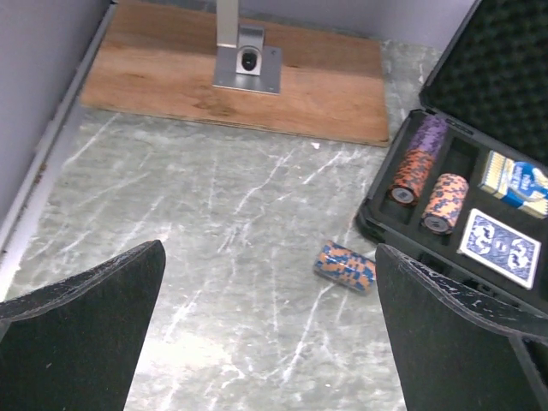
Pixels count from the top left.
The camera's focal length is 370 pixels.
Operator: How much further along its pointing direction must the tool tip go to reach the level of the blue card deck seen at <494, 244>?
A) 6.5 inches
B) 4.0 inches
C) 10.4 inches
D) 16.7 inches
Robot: A
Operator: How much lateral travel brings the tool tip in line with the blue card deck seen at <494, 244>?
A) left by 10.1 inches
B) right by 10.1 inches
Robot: B
